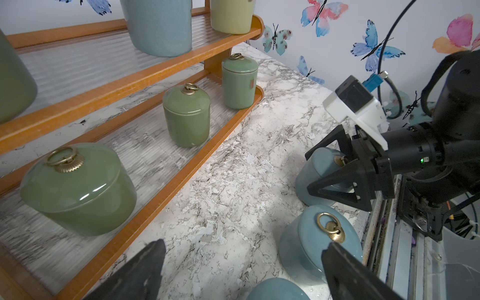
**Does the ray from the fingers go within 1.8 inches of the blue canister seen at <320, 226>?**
nope

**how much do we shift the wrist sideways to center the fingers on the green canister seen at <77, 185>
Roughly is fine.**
That's 6 inches to the left.

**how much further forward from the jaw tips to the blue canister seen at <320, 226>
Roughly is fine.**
Around 3 inches forward.

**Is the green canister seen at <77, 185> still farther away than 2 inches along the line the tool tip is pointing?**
yep

